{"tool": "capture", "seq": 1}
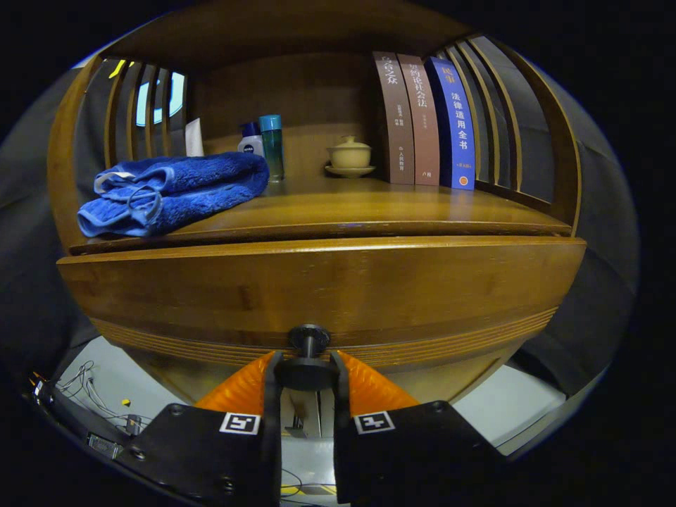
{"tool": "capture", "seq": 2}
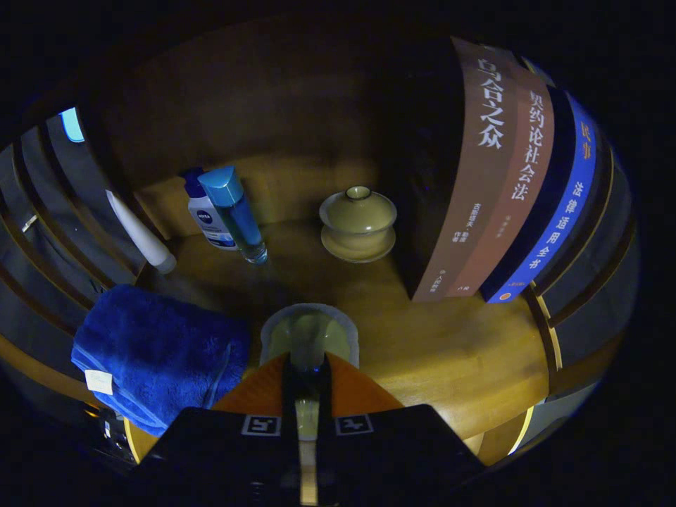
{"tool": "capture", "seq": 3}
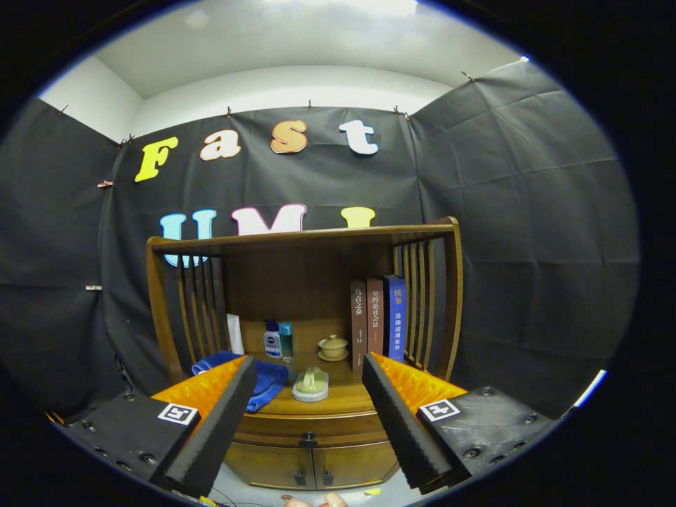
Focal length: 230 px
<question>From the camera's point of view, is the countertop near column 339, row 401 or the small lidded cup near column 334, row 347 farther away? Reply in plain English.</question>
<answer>The small lidded cup is the farther one.</answer>
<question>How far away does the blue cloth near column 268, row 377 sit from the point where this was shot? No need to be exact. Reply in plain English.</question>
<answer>Roughly 40 cm.</answer>
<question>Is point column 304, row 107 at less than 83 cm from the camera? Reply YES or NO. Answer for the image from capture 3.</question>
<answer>NO</answer>
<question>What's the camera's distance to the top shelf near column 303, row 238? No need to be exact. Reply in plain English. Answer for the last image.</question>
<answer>The top shelf near column 303, row 238 sits about 36 cm away.</answer>
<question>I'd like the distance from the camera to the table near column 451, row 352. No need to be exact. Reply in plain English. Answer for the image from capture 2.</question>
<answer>I'd say 18 cm.</answer>
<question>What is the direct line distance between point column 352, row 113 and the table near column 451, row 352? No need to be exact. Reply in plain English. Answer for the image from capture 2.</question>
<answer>Close to 29 cm.</answer>
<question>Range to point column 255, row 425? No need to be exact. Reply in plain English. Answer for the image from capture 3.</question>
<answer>31 cm, roughly.</answer>
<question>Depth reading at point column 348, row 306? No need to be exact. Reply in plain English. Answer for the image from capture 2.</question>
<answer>Point column 348, row 306 sits about 23 cm away.</answer>
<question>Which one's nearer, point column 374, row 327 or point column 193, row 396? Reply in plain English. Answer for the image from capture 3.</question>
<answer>Point column 193, row 396 is nearer.</answer>
